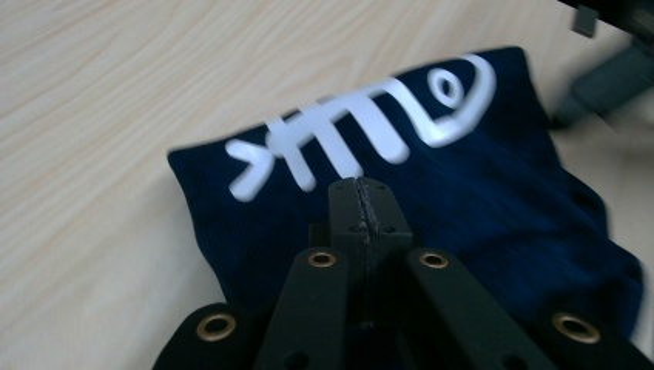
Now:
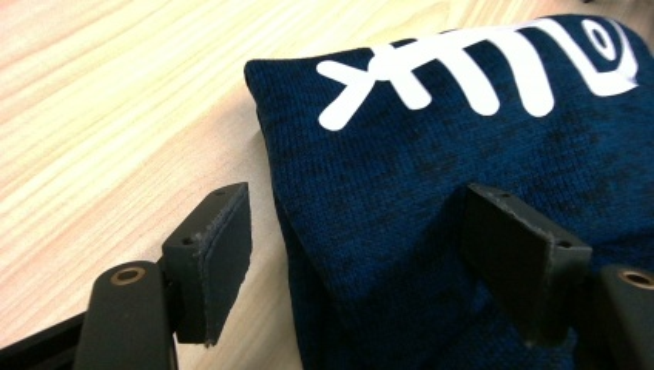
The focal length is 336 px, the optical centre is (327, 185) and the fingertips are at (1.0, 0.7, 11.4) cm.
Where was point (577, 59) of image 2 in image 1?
[415, 115]
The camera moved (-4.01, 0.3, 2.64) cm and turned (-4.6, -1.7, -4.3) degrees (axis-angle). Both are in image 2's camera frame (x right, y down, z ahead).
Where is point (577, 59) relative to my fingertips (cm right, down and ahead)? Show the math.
In image 1: (415, 115)
Lens distortion: small
Without the rotation = (415, 115) rotated by (4.6, 1.7, 4.3) degrees = (434, 93)
Parallax in x = 434 - 577 = -143 px
Pixels from centre = 434 - 327 = 107 px
Depth = (focal length * move right - pixels from centre * move ahead) / parallax = (336 * (-4.01) - 107 * 2.64) / (-143) = (-1347.36 - 282.48) / (-143) = -1629.84 / (-143) = 11.4 cm
Right of the camera = (x - centre x) * depth / focal length = (577 - 327) * 11.4 / 336 = 8.5 cm
Down from the camera = (y - centre y) * depth / focal length = (59 - 185) * 11.4 / 336 = -4.3 cm
Offset = (right, down, depth) - fingertips = (8.5, -4.3, 11.4) - (1.0, 0.7, 11.4) = (7.5, -5.0, 0.0) cm
Between the fingers? no
